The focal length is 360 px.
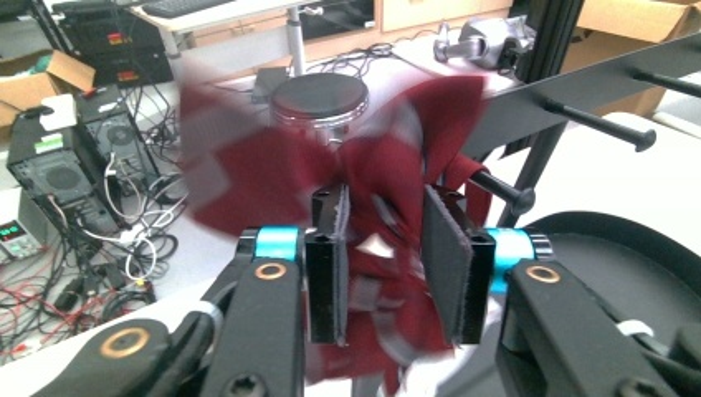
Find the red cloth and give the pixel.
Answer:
(389, 191)

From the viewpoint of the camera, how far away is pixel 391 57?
8.313 feet

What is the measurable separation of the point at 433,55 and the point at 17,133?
7.414 feet

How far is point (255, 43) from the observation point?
64.50 inches

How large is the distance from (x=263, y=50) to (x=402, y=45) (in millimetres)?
1383

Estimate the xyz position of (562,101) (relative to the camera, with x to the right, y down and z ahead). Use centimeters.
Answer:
(9.4, -4.3, 15.9)

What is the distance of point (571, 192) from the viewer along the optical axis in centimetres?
38.8

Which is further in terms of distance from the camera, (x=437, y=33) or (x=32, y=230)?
(x=437, y=33)

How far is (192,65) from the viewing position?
1.510 m

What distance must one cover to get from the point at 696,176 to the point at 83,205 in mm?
1479

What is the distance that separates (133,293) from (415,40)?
254.9cm

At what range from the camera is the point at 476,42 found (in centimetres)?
214.4

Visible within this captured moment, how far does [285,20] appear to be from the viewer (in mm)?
1746

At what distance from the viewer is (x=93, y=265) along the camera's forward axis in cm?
115.2

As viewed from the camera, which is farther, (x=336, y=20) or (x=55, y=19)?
(x=336, y=20)

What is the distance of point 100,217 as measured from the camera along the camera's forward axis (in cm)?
121.3

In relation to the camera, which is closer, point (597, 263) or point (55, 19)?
point (597, 263)

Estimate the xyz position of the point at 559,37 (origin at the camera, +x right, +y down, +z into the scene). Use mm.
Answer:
(685, -530, 1168)
